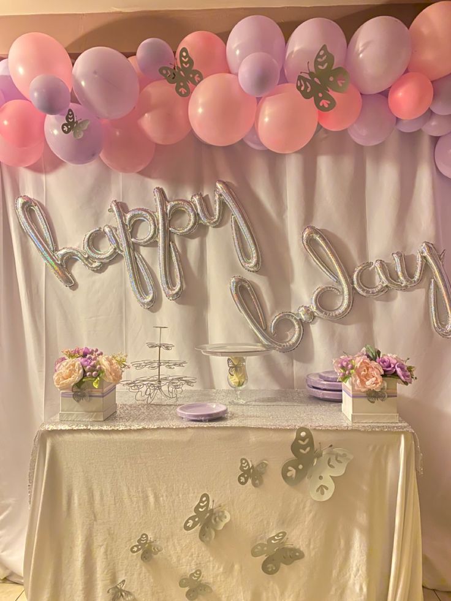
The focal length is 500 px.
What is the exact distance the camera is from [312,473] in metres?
1.75

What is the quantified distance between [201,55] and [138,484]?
1.65 metres

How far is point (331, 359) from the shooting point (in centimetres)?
224

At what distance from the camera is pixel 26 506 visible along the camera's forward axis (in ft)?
7.61

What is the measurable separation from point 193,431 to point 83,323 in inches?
33.1

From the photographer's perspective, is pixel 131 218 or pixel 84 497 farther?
pixel 131 218

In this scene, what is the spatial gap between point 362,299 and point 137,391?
3.50ft

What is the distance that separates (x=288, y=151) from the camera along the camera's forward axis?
1971mm

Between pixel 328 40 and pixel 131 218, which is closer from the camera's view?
pixel 328 40

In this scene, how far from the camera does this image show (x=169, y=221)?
7.43ft

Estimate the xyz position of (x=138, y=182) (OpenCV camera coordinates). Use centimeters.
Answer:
(-40, -54, 229)

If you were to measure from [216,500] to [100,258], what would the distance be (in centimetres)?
116

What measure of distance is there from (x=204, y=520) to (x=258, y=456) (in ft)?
0.98

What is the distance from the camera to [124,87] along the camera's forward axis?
1.85 metres

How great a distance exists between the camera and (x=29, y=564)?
1.78 m

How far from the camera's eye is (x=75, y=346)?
7.63 ft

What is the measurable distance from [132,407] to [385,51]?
1653 mm

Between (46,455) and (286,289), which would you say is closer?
(46,455)

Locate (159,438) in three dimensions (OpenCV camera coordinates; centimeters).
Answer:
(-24, 50, 179)

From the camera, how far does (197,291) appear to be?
2283 millimetres

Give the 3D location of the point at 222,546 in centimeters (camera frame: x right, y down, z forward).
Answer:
(-1, 88, 179)
